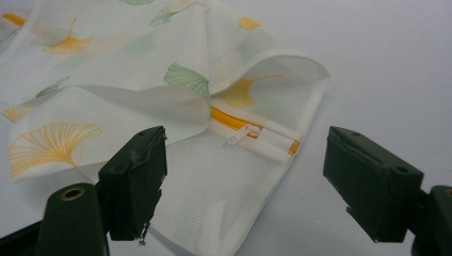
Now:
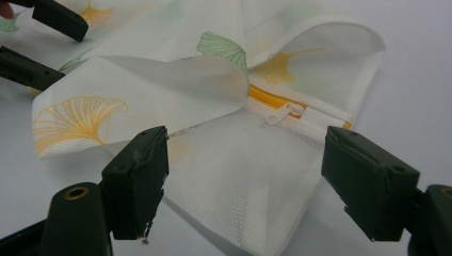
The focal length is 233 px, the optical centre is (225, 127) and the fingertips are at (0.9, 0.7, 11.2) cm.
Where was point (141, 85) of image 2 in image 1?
[113, 112]
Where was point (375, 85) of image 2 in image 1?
[322, 108]
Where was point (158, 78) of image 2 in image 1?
[129, 105]
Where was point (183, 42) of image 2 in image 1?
[153, 73]
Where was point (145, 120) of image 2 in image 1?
[117, 143]
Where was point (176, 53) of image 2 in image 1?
[146, 83]
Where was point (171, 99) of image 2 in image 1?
[141, 124]
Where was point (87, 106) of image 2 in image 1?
[63, 131]
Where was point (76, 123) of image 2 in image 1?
[51, 147]
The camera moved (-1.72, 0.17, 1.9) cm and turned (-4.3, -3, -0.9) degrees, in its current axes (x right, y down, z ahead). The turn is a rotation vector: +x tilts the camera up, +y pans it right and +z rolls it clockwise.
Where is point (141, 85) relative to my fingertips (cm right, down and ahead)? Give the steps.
Same point in image 1: (113, 112)
Lens distortion: small
Corrected for the turn = (113, 112) rotated by (4.3, 3, 0.9) degrees = (127, 93)
Disparity in x = 127 - 141 = -14 px
Pixels from centre = 127 - 225 = -98 px
Depth = (focal length * move right - pixels from centre * move ahead) / disparity = (233 * (-1.72) - (-98) * 1.9) / (-14) = (-400.76 - (-186.2)) / (-14) = -214.56 / (-14) = 15.3 cm
Right of the camera = (x - centre x) * depth / focal length = (141 - 225) * 15.3 / 233 = -5.5 cm
Down from the camera = (y - centre y) * depth / focal length = (85 - 127) * 15.3 / 233 = -2.8 cm
From the fingertips = (right, down, depth) - fingertips = (-5.5, -2.8, 15.3) - (0.9, 0.7, 11.2) = (-6.4, -3.5, 4.1) cm
Between the fingers? no
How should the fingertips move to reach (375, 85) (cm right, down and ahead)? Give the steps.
Same point in image 1: (322, 108)
Lens distortion: small
Corrected for the turn = (322, 108) rotated by (4.3, 3, 0.9) degrees = (338, 91)
Disparity in x = 338 - 375 = -37 px
Pixels from centre = 338 - 225 = 113 px
Depth = (focal length * move right - pixels from centre * move ahead) / disparity = (233 * (-1.72) - 113 * 1.9) / (-37) = (-400.76 - 214.7) / (-37) = -615.46 / (-37) = 16.6 cm
Right of the camera = (x - centre x) * depth / focal length = (375 - 225) * 16.6 / 233 = 10.7 cm
Down from the camera = (y - centre y) * depth / focal length = (85 - 127) * 16.6 / 233 = -3.0 cm
From the fingertips = (right, down, depth) - fingertips = (10.7, -3.0, 16.6) - (0.9, 0.7, 11.2) = (9.8, -3.7, 5.4) cm
Between the fingers? no
